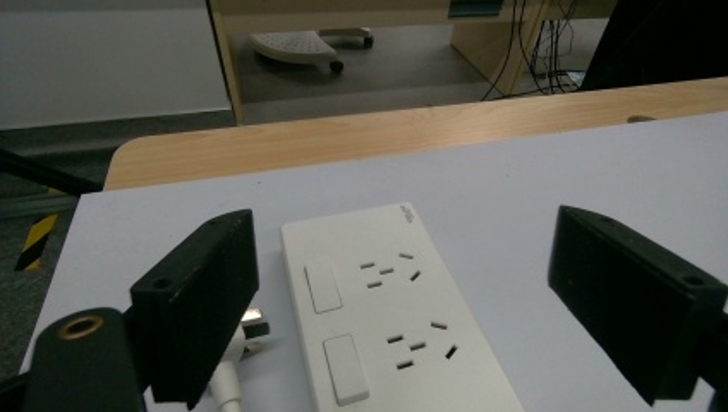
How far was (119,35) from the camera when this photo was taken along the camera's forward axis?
1162mm

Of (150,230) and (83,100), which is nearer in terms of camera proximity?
(150,230)

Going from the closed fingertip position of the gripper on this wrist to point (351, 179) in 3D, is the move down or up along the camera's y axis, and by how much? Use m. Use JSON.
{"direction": "up", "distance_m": 0.029}

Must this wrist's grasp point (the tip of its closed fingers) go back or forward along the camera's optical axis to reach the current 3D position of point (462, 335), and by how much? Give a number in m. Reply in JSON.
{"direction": "forward", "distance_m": 0.068}

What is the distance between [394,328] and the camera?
0.597 ft

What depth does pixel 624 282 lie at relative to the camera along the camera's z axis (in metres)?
0.08

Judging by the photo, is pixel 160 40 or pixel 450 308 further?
pixel 160 40

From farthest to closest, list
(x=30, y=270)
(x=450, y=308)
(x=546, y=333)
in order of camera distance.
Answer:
(x=30, y=270) → (x=546, y=333) → (x=450, y=308)

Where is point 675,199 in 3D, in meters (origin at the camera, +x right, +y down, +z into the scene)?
(0.252, -0.005, 0.300)

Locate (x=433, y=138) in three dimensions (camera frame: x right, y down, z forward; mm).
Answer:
(70, -69, 378)

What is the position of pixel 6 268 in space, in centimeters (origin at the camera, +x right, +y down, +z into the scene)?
(-93.8, 16.3, 97.0)

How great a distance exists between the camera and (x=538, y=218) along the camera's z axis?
276 mm

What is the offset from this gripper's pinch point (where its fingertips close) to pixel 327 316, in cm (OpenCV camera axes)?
(-2.8, 4.7, 7.1)

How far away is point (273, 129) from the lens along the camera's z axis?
0.37m

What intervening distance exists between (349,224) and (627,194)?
235 mm

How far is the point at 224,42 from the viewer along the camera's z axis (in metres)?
1.23

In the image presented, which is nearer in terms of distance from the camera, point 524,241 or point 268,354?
point 268,354

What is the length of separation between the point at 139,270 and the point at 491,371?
0.672ft

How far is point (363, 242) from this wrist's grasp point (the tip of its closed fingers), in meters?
0.11

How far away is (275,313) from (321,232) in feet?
0.17

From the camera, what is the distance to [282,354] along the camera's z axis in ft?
0.64

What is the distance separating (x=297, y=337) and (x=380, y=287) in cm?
5.2

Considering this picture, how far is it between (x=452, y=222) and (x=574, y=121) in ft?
0.83

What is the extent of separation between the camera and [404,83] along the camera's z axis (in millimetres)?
1727

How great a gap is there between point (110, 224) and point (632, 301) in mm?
282

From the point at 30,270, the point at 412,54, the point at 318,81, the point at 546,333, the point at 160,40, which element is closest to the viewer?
the point at 546,333

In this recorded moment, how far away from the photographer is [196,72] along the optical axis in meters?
1.30
